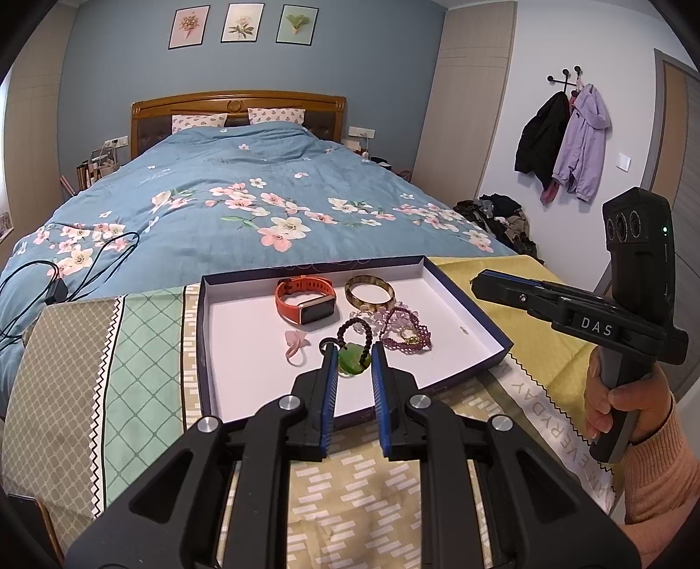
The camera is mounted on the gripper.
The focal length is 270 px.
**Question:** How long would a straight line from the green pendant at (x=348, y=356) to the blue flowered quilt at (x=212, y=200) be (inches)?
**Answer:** around 24.6 in

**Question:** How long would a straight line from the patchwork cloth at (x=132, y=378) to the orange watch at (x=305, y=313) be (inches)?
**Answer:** around 7.3 in

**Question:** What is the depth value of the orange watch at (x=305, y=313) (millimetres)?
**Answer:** around 261 mm

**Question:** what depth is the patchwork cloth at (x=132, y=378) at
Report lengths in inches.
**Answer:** around 6.7 in

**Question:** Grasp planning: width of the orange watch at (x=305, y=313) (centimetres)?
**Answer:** around 6.2 cm

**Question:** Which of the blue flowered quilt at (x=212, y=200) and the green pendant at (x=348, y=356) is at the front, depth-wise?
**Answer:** the green pendant

